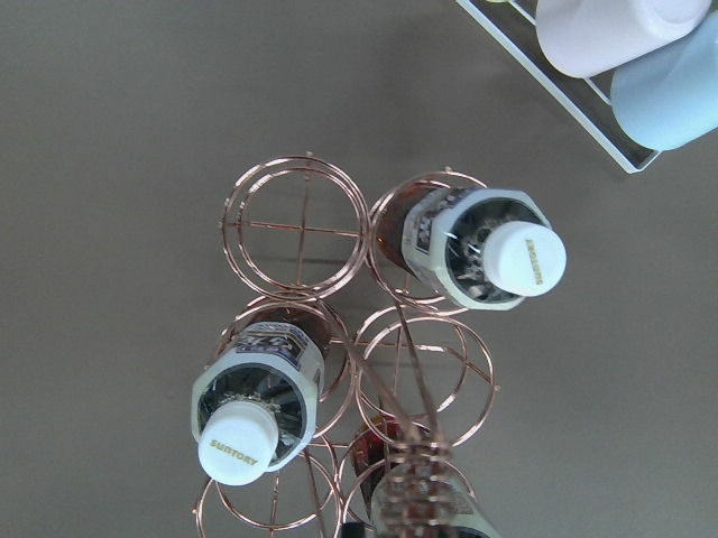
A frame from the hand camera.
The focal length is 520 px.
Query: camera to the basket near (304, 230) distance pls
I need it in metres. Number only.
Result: 0.420
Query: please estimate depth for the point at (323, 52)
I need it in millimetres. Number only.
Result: 412
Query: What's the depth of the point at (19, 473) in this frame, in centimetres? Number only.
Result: 43.2
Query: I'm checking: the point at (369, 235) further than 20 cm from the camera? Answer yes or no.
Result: Yes
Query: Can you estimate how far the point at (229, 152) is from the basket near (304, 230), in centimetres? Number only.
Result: 8.6
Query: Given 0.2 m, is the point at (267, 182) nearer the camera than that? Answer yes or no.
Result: No
